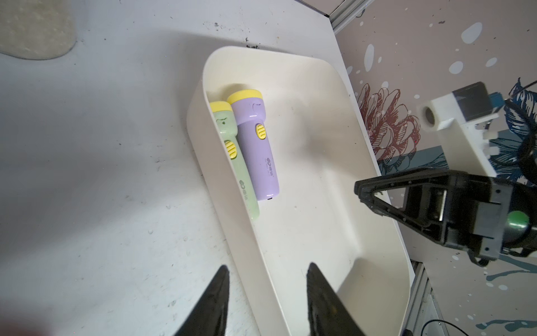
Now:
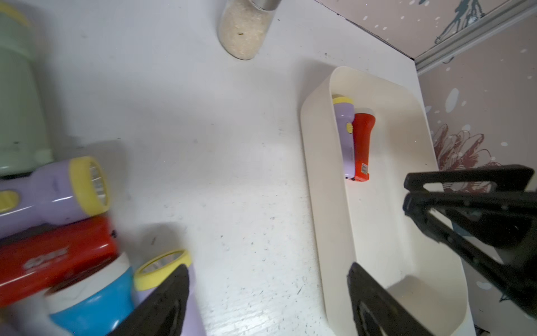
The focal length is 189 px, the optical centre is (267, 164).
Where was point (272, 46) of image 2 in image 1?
[112, 23]
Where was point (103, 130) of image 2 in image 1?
out of view
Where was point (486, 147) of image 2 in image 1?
[403, 102]
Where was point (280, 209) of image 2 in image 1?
[183, 282]
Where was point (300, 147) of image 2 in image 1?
[200, 174]
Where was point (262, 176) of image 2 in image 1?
[137, 250]
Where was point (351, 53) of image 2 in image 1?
[253, 17]
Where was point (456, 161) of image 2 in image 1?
[381, 120]
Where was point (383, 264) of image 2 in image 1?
[332, 264]
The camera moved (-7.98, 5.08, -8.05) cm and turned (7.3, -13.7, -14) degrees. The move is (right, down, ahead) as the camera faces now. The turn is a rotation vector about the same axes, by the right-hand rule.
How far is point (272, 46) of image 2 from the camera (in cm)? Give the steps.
In image 1: (112, 23)
Lens distortion: small, but non-square pixels can throw off triangulation
Estimated depth ~ 31.3 cm
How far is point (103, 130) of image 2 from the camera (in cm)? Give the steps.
In image 1: out of view, so can't triangulate
Estimated depth ~ 18.4 cm
